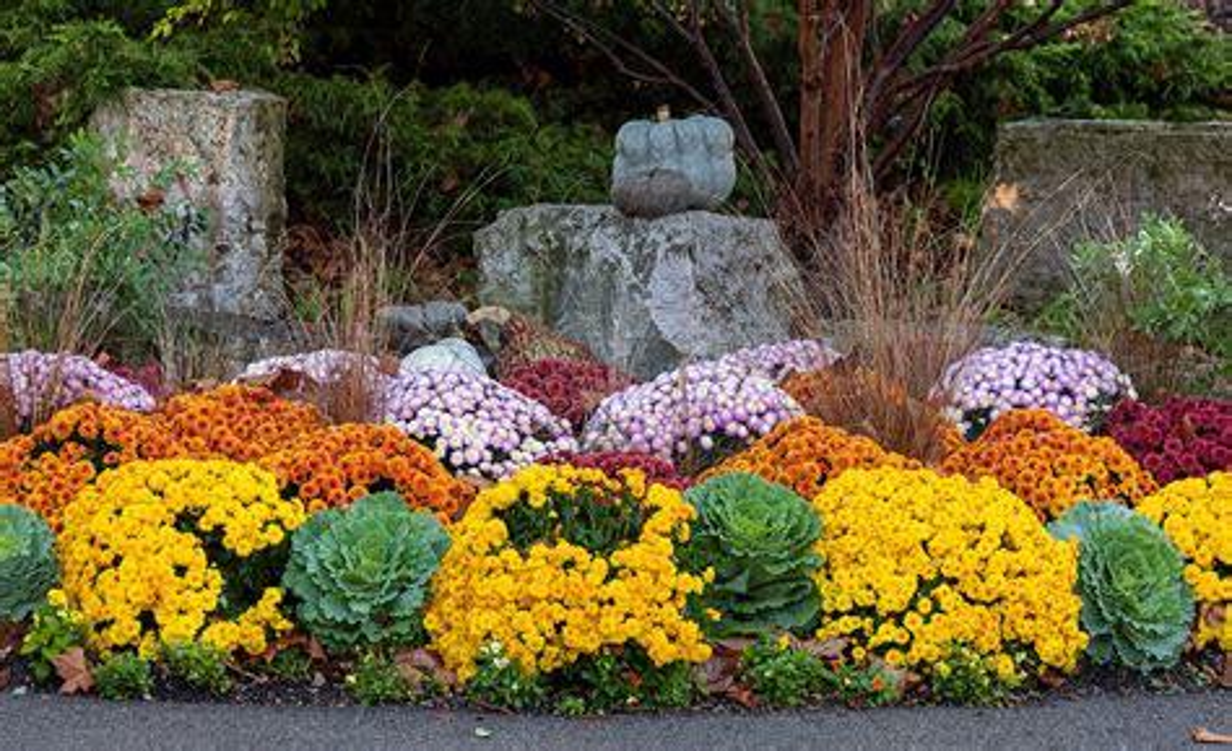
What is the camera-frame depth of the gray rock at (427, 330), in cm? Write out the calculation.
Opposite edges: (381, 334), (467, 307)
Physical span parallel to the image plane: about 36.8 cm
Span in the image = sqrt((467 - 381)^2 + (334 - 307)^2) = 90 px
Focal length: about 2150 px
Depth = focal length * physical span / span in the image = 2150 * 36.8 / 90 = 879.1 cm
